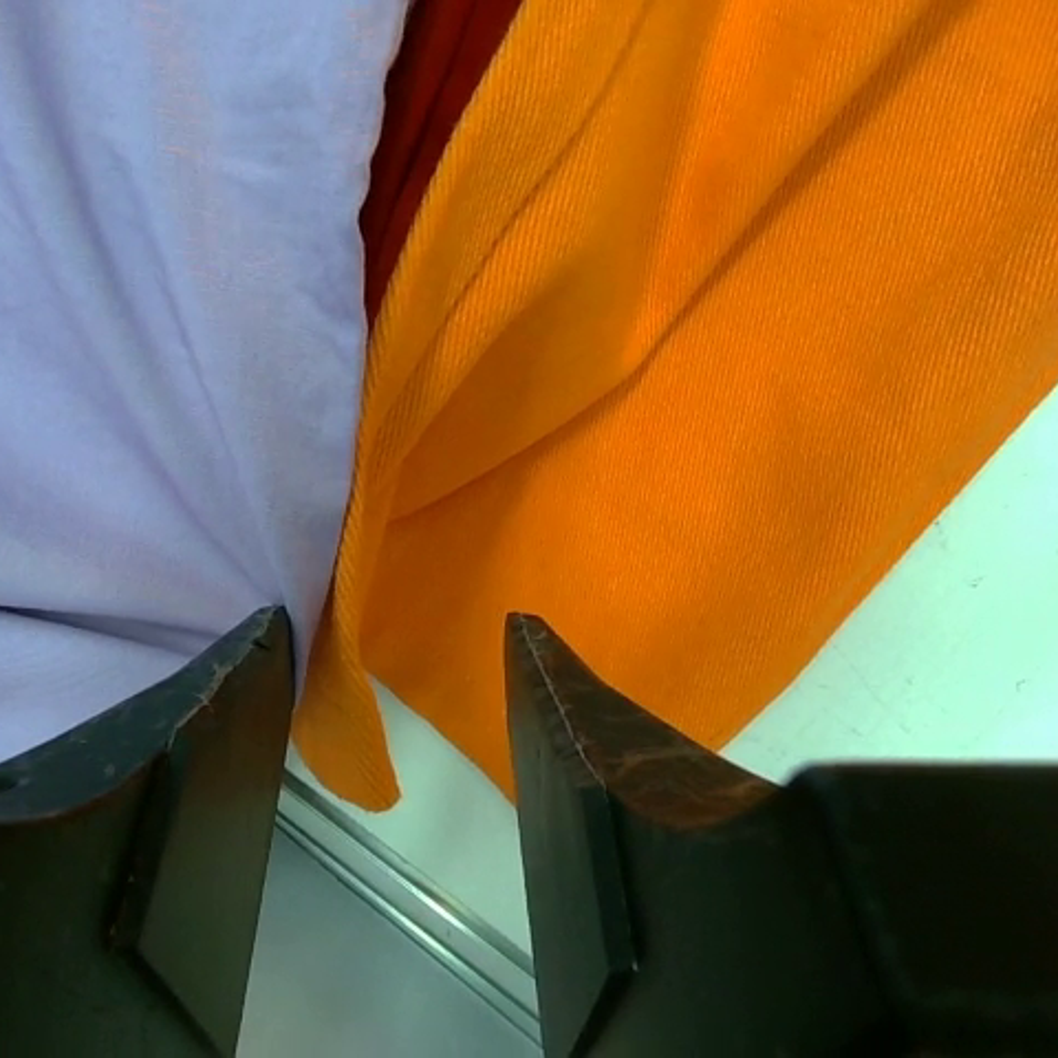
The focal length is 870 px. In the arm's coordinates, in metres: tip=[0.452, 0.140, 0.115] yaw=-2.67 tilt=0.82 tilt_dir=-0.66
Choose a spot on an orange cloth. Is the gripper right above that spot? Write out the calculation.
Orange cloth: pixel (748, 265)
Where the gripper would land: (559, 549)
Error right in the image ~ 0.045 m
Error up in the image ~ 0.073 m
Image right, in the arm's axes = (cos(yaw), sin(yaw)) = (cos(-2.67), sin(-2.67)) = (-0.891, -0.454)
Image up, in the arm's axes = (-sin(yaw), cos(yaw)) = (0.454, -0.891)
Move = error right * image right + error up * image up = 0.045 * (-0.891, -0.454) + 0.073 * (0.454, -0.891) = (-0.007, -0.085) m
Goal = tip + move = (0.452, 0.140) + (-0.007, -0.085) = (0.445, 0.055) m
Length of the move = sqrt((-0.007)**2 + (-0.085)**2) = 0.085 m
Lined up (within 0.02 m)? 0.085 >= 0.02, so no
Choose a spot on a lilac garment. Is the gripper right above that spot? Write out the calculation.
Lilac garment: pixel (54, 270)
Where the gripper would land: (559, 549)
Error right in the image ~ -0.066 m
Error up in the image ~ 0.064 m
Image right, in the arm's axes = (cos(yaw), sin(yaw)) = (cos(-2.67), sin(-2.67)) = (-0.891, -0.454)
Image up, in the arm's axes = (-sin(yaw), cos(yaw)) = (0.454, -0.891)
Move = error right * image right + error up * image up = -0.066 * (-0.891, -0.454) + 0.064 * (0.454, -0.891) = (0.088, -0.027) m
Goal = tip + move = (0.452, 0.140) + (0.088, -0.027) = (0.540, 0.113) m
Length of the move = sqrt(0.088**2 + (-0.027)**2) = 0.092 m
Lined up (within 0.02 m)? 0.092 >= 0.02, so no
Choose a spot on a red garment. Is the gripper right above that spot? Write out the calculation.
Red garment: pixel (450, 34)
Where the gripper would land: (559, 549)
Error right in the image ~ -0.003 m
Error up in the image ~ 0.108 m
Image right, in the arm's axes = (cos(yaw), sin(yaw)) = (cos(-2.67), sin(-2.67)) = (-0.891, -0.454)
Image up, in the arm's axes = (-sin(yaw), cos(yaw)) = (0.454, -0.891)
Move = error right * image right + error up * image up = -0.003 * (-0.891, -0.454) + 0.108 * (0.454, -0.891) = (0.052, -0.095) m
Goal = tip + move = (0.452, 0.140) + (0.052, -0.095) = (0.504, 0.045) m
Length of the move = sqrt(0.052**2 + (-0.095)**2) = 0.108 m
Lined up (within 0.02 m)? 0.108 >= 0.02, so no
